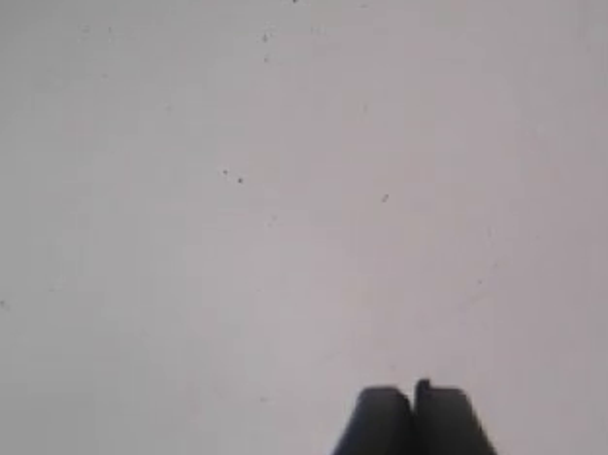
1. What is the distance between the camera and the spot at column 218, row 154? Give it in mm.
376mm
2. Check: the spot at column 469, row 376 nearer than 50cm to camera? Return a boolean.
true
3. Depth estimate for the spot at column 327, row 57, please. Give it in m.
0.365m
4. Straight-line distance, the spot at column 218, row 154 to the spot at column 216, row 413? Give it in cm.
9.9cm
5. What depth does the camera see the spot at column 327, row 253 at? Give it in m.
0.360m
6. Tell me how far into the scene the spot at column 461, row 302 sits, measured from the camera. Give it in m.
0.343m
